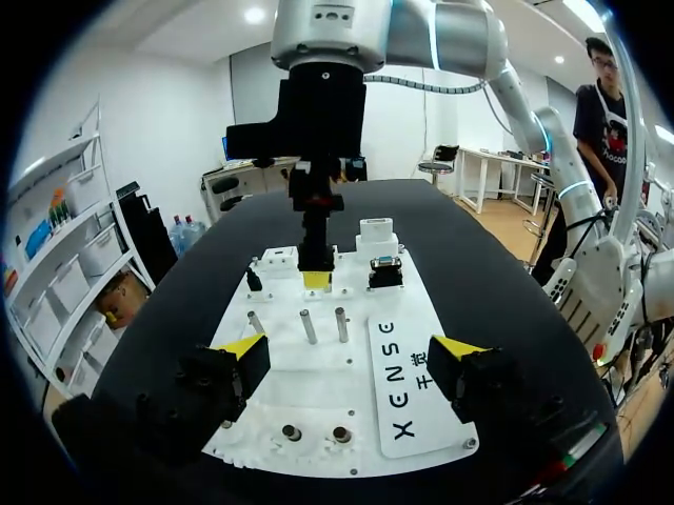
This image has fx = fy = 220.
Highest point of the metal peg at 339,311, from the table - 0.05 m.
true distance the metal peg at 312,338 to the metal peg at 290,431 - 0.10 m.
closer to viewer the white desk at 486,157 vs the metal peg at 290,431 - The metal peg.
